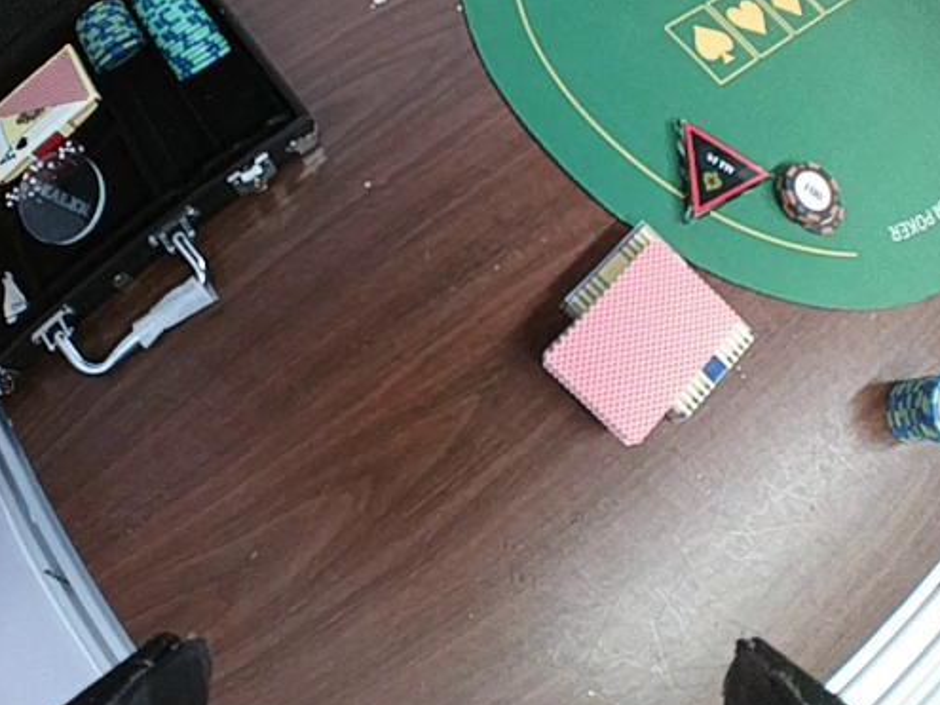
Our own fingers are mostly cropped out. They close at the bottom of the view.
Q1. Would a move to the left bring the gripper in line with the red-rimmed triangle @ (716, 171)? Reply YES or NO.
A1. NO.

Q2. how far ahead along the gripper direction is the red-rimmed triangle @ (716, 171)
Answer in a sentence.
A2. I'd say 30 cm.

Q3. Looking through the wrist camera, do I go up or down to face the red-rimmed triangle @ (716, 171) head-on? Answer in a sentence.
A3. Shift up.

